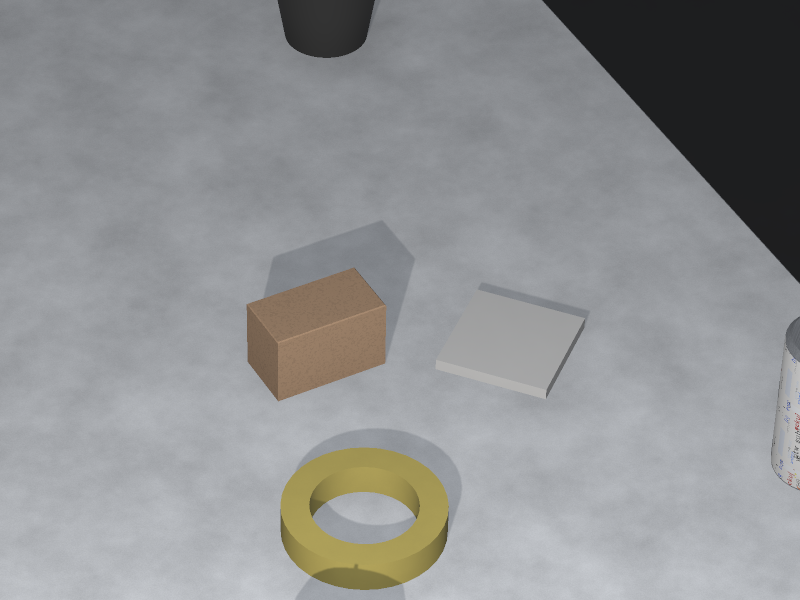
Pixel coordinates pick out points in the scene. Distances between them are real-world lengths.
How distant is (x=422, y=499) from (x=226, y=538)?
0.138 meters

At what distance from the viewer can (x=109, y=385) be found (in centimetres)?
247.3

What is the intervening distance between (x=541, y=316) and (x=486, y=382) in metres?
0.077

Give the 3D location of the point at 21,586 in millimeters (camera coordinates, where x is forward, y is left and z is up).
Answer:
(2318, 256, -194)

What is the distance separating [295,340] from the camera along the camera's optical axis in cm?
243.3

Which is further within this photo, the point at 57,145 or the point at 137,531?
the point at 57,145

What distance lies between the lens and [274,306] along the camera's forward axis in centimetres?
245.5

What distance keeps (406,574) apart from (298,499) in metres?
0.094

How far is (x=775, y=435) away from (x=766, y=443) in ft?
0.142

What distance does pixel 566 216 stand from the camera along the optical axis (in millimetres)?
2628

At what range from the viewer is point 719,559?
2.349m

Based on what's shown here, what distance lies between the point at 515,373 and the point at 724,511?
194mm

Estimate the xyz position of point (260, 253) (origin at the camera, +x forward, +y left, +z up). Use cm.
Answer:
(258.9, 10.6, 3.5)

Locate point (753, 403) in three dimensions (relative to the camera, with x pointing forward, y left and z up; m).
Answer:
(2.470, -0.255, -0.075)

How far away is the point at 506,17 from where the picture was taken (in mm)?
2824

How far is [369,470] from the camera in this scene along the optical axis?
93.70 inches

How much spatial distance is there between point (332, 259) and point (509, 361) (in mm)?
180

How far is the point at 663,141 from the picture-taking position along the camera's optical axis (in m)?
2.702

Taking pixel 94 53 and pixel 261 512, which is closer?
pixel 261 512

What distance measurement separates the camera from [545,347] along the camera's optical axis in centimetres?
249.9

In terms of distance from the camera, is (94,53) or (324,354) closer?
(324,354)
